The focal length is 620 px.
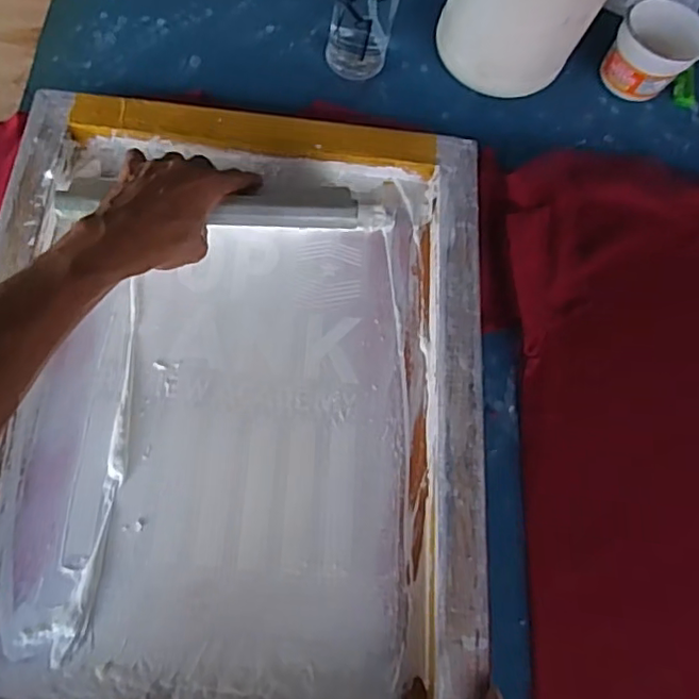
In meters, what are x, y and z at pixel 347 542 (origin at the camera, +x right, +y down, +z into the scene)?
(-0.005, 0.161, 0.539)

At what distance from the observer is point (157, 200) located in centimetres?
44.8

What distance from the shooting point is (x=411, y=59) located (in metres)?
0.728

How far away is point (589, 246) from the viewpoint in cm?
67.7

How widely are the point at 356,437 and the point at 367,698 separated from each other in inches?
8.02

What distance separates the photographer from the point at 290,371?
579 mm

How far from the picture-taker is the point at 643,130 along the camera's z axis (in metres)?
0.756

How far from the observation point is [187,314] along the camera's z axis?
583 mm

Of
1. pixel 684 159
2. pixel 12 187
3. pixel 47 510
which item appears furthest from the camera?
pixel 684 159

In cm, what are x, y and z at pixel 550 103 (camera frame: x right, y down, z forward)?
(23.1, -29.0, 73.8)

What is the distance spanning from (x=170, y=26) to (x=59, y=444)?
0.494 metres

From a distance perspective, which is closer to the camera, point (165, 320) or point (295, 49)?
point (165, 320)

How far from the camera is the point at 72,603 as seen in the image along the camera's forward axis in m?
0.486

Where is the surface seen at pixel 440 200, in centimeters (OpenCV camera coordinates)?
(8.9, -15.3, 63.3)

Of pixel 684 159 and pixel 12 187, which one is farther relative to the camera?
pixel 684 159

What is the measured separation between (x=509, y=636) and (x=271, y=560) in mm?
207

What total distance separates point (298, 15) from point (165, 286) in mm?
382

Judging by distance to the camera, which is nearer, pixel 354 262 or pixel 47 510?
pixel 47 510

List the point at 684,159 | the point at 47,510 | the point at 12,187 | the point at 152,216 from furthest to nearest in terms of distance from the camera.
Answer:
the point at 684,159 > the point at 12,187 > the point at 47,510 > the point at 152,216

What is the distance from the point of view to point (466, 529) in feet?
1.740

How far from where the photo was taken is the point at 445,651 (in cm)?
49.9

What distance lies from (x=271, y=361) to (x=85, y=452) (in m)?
0.183

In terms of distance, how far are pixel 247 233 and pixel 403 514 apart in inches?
11.95
